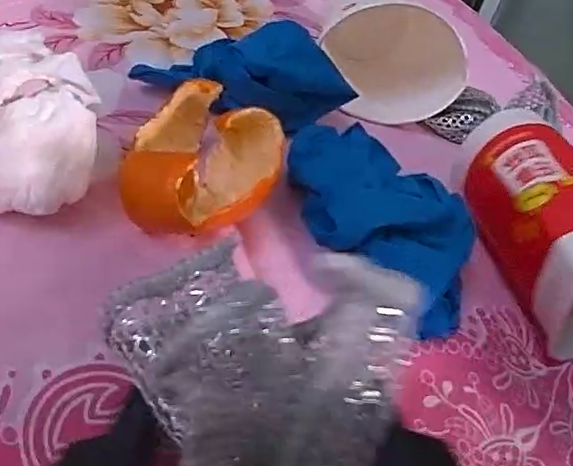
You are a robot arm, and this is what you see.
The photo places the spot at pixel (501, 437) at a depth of 6 inches.
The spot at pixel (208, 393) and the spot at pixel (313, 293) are 3 inches apart.
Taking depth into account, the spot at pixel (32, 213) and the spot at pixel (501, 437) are 6 inches apart.
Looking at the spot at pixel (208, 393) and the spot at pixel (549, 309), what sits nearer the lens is the spot at pixel (208, 393).
